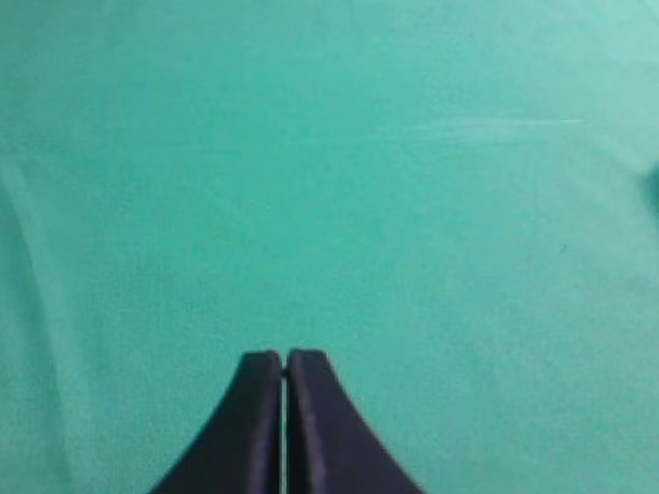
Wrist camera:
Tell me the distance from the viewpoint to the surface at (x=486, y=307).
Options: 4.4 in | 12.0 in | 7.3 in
12.0 in
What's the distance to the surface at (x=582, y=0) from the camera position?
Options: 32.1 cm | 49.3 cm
49.3 cm
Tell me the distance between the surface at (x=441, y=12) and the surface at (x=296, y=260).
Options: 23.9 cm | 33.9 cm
23.9 cm
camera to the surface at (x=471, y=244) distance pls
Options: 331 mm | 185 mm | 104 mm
331 mm
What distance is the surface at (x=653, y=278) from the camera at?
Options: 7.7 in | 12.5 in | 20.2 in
12.5 in
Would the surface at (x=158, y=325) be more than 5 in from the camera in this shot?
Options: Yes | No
Yes
